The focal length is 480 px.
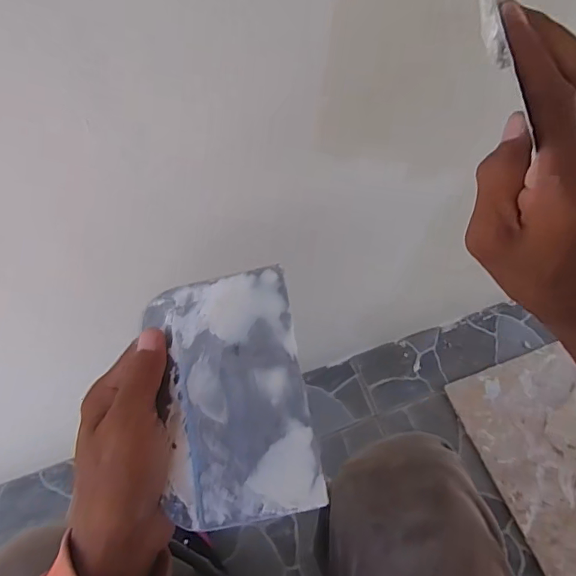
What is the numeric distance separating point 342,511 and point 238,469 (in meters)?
0.13

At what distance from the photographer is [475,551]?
329mm

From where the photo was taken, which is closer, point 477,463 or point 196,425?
point 196,425

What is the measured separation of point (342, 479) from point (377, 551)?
56mm

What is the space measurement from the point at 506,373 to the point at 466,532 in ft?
1.84

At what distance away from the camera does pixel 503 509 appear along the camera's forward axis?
735 mm

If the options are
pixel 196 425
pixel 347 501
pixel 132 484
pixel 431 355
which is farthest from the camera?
pixel 431 355

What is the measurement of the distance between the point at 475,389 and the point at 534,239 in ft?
2.17

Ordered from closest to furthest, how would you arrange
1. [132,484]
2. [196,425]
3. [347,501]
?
[132,484], [196,425], [347,501]

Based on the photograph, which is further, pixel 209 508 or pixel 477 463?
pixel 477 463

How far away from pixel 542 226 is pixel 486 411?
66.4 cm

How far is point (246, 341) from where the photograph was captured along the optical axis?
29.2cm

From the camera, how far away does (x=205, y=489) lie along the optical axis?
0.880 ft

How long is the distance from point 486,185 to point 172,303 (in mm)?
195

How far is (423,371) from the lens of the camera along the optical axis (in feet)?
2.75

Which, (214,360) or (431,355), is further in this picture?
(431,355)

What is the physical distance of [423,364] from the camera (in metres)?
0.84

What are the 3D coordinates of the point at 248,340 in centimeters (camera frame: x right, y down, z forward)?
(-2.4, 3.2, 29.2)

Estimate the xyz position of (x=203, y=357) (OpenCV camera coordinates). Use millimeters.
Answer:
(-51, 43, 293)

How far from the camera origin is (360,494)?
0.35 metres

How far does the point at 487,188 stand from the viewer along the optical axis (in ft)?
0.79

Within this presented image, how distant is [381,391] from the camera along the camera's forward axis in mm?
819

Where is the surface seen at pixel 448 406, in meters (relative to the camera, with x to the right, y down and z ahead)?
(0.271, 0.200, 0.808)
